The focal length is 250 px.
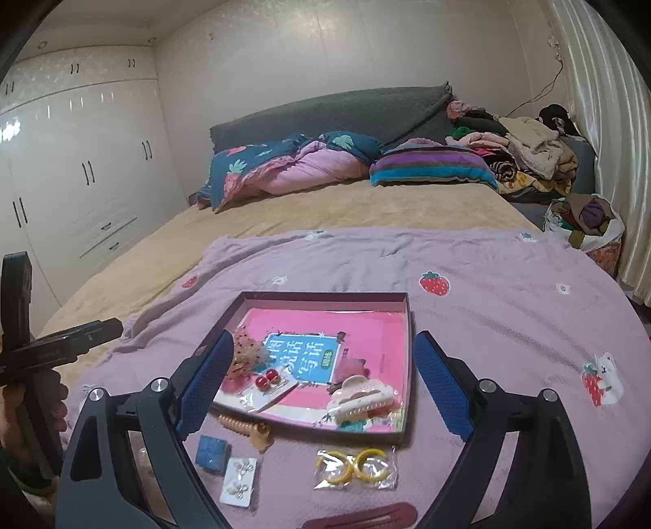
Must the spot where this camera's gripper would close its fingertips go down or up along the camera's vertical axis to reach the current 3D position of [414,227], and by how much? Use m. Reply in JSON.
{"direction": "up", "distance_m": 0.148}

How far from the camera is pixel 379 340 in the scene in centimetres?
34.7

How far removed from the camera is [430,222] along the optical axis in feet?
2.208

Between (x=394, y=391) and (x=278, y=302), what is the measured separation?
10.54 inches

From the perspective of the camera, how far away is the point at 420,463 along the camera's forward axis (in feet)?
0.590

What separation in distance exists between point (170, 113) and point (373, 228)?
2.837 m

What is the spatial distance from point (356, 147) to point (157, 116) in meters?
2.450

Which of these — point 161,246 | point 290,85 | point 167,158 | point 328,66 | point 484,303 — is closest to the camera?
point 484,303

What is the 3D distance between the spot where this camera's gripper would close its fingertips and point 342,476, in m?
0.179

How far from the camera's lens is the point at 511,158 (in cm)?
110.0

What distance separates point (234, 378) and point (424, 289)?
346 mm

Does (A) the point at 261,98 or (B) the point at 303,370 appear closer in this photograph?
(B) the point at 303,370

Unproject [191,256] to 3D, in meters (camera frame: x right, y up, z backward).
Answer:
(-0.462, 0.040, -0.793)

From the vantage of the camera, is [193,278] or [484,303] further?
[193,278]

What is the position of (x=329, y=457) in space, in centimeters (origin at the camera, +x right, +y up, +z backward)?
(0.6, -19.5, -20.2)

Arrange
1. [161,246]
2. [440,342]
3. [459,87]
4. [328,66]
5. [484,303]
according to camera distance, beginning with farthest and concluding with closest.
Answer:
[328,66]
[459,87]
[161,246]
[484,303]
[440,342]

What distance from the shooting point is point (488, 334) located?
0.964 ft

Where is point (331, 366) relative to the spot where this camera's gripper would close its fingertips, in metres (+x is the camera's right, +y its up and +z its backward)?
(0.010, -0.098, -0.191)

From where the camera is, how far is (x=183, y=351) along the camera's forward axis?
1.235 feet

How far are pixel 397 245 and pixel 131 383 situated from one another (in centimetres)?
63.3

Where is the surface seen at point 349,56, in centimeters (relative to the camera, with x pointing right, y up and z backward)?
(22.1, 178.6, -154.3)

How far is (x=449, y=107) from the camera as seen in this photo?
1.440 meters

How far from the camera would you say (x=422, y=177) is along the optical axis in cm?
101.6

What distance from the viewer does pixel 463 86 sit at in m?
1.411

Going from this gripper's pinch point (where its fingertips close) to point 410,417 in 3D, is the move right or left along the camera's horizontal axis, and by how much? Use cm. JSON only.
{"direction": "right", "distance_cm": 9.7}

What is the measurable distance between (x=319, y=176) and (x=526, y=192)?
1274 millimetres

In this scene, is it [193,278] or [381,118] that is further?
[381,118]
